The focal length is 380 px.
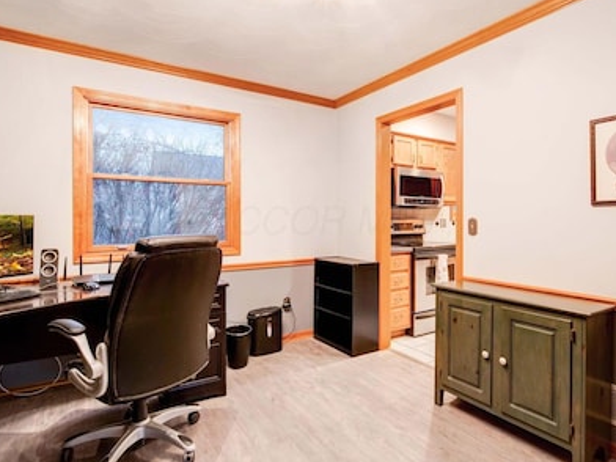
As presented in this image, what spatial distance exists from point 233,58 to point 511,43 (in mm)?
2154

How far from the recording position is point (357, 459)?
2.03 meters

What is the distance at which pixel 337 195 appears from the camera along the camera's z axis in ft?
14.2

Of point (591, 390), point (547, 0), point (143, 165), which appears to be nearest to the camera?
point (591, 390)

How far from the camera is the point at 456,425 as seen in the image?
2326 millimetres

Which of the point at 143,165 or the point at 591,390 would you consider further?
the point at 143,165

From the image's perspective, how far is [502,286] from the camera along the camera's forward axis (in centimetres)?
255

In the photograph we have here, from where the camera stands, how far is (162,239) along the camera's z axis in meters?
1.78

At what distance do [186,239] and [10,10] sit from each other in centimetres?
208

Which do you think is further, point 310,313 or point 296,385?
point 310,313

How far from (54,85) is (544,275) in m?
3.72

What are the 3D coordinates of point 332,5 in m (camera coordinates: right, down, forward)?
(0.17, -1.44, 2.39)

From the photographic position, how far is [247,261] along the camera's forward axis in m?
3.83

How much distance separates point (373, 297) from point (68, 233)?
261 cm

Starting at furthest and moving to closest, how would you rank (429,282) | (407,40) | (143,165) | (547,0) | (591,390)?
(429,282) > (143,165) > (407,40) > (547,0) > (591,390)

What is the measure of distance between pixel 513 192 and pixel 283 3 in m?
1.93

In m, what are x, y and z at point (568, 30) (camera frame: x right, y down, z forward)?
(1.56, -1.20, 2.15)

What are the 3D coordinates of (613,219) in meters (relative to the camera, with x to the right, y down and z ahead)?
(1.68, -0.07, 1.98)

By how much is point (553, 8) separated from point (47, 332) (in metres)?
3.82

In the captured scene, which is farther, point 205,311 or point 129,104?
point 129,104

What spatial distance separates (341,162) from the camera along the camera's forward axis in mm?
4284

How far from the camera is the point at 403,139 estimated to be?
14.3 ft

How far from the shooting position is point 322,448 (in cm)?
214
